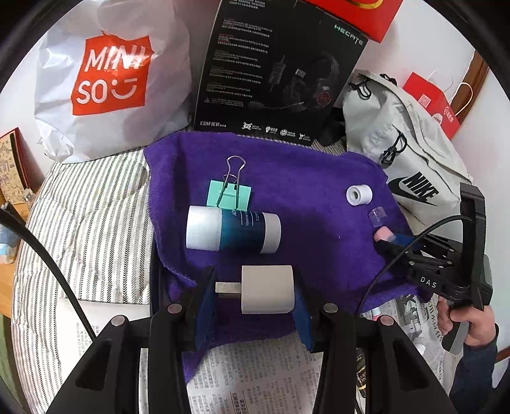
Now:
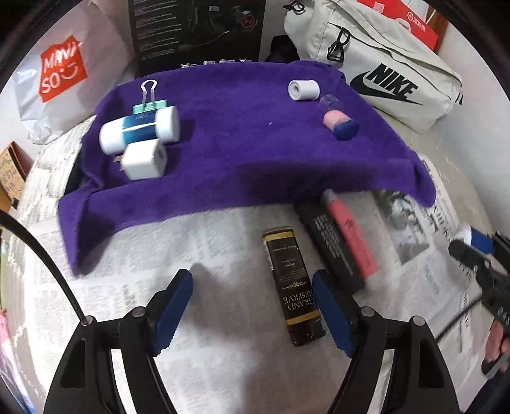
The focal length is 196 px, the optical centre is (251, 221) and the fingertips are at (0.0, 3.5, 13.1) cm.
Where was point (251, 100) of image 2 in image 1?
[319, 200]
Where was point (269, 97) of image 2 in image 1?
[331, 195]
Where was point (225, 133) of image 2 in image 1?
[301, 242]
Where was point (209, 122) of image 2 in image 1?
[287, 223]
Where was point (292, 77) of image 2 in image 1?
[351, 176]
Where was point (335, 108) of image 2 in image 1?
[384, 224]
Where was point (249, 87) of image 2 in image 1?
[316, 180]
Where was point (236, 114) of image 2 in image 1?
[309, 217]
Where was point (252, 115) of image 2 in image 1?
[321, 220]
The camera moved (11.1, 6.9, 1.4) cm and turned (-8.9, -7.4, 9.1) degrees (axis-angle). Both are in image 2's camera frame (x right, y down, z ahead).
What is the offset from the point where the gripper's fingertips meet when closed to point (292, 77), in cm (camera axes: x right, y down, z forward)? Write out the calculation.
Match in image 1: (351, 176)
Lens distortion: significant, but it mostly cancels in the depth
Corrected for the turn = (351, 176) rotated by (8.9, 7.4, -9.1) degrees = (380, 117)
Disparity in x = 380 - 292 = 88 px
Pixels from centre = 380 - 251 = 129 px
Depth = (focal length · move right - pixels from centre · move ahead) / disparity = (196 · 11.1 - 129 · 1.4) / 88 = (2175.6 - 180.6) / 88 = 1995 / 88 = 22.7 cm
Right of the camera ≈ 6.1 cm
Down from the camera ≈ -21.2 cm
From the fingertips = (right, down, depth) - fingertips = (6.1, -21.2, 22.7) - (0.0, 3.5, 13.1) = (6.1, -24.7, 9.6) cm
Between the fingers? no
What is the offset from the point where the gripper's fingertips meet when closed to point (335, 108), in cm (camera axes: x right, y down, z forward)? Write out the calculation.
Match in image 1: (384, 224)
Lens distortion: too large to triangulate
Depth by eye ≈ 19.1 cm
Right of the camera ≈ 10.1 cm
Down from the camera ≈ -13.6 cm
From the fingertips = (right, down, depth) - fingertips = (10.1, -13.6, 19.1) - (0.0, 3.5, 13.1) = (10.1, -17.1, 6.0) cm
Between the fingers? no
